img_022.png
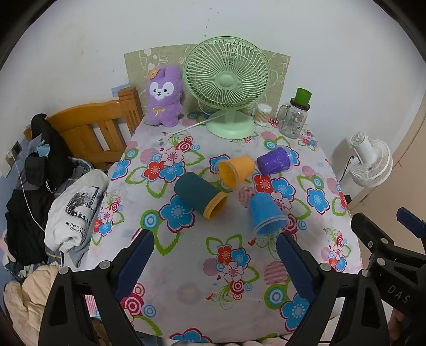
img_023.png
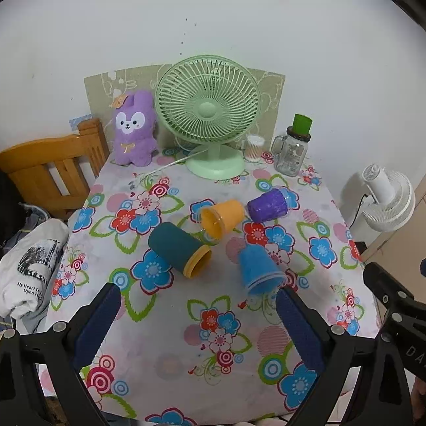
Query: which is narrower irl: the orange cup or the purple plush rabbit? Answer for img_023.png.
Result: The orange cup
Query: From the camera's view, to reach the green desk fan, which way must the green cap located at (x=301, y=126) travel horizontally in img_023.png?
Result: Left
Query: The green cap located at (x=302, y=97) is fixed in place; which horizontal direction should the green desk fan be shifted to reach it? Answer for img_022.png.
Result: Right
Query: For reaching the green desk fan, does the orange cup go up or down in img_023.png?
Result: Up
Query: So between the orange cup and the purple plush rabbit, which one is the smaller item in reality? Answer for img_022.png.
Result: The orange cup
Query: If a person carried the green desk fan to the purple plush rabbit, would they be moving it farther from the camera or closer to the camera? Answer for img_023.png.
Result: Farther
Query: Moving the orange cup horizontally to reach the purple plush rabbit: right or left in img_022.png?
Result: Left
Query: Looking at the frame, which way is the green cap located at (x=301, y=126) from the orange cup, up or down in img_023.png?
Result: Up
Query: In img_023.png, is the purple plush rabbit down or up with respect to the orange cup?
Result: Up
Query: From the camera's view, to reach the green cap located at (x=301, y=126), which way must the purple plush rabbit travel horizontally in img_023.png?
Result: Right
